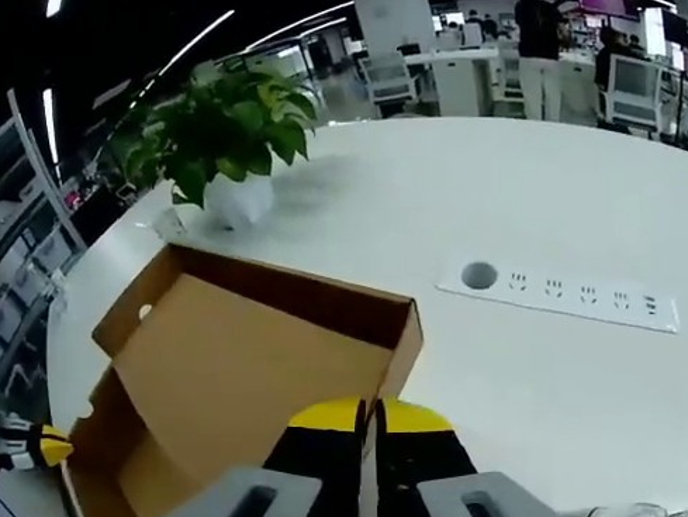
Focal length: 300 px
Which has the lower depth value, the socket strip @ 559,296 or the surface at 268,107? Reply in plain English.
Measured from the camera, the closer of the socket strip @ 559,296 and the surface at 268,107 is the socket strip @ 559,296.
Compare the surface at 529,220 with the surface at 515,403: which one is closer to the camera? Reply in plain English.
Measured from the camera, the closer of the surface at 529,220 and the surface at 515,403 is the surface at 515,403.
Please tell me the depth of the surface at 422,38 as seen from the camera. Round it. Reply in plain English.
The distance from the camera to the surface at 422,38 is 151 inches.
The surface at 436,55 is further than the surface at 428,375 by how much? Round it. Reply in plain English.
The range offset of the surface at 436,55 beyond the surface at 428,375 is 85 inches.
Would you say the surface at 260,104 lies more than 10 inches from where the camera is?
Yes
